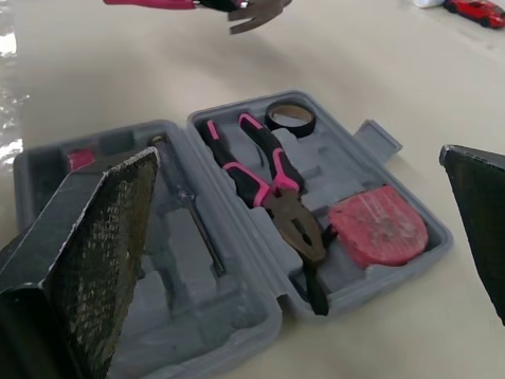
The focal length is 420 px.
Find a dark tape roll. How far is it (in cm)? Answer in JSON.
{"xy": [280, 109], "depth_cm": 37.1}
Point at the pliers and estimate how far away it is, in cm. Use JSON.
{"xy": [296, 224], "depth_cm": 26.9}
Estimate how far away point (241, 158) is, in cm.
32.0
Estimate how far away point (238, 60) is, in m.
0.468
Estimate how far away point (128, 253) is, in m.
0.080
